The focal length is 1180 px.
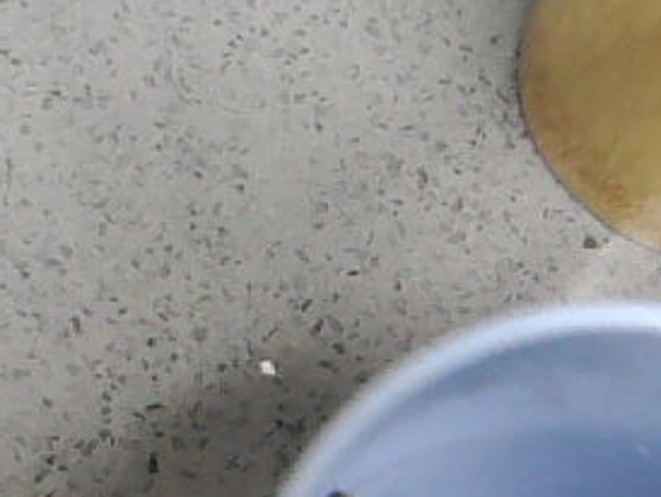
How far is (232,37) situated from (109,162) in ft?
0.129

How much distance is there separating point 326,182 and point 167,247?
0.036 meters

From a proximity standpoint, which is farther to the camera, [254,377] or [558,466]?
[254,377]

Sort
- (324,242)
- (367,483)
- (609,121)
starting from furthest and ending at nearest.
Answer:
1. (324,242)
2. (609,121)
3. (367,483)

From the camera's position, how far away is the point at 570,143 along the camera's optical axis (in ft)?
0.769

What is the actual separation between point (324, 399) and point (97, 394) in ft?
0.143

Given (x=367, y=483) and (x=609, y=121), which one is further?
(x=609, y=121)

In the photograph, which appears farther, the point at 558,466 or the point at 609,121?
the point at 609,121

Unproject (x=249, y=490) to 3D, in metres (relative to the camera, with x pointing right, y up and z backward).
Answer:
(-0.015, -0.046, -0.219)

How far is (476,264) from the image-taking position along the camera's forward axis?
24.1cm

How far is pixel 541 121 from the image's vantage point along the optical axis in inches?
9.58

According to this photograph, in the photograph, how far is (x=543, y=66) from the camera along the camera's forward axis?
236 millimetres

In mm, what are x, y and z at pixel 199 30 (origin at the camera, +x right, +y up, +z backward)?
(-28, 47, -255)

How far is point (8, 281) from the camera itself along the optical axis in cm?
23.0

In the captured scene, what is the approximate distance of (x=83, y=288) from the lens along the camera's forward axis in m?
0.231

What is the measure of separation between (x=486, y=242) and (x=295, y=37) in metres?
0.061

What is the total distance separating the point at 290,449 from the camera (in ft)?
0.732

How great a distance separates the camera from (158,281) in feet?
0.765

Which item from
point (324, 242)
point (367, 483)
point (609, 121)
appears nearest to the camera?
point (367, 483)

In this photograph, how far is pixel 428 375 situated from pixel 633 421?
33 mm

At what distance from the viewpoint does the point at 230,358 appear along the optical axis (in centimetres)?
22.9

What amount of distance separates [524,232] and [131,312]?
81mm

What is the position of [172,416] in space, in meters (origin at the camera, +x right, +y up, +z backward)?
(-0.030, -0.032, -0.223)
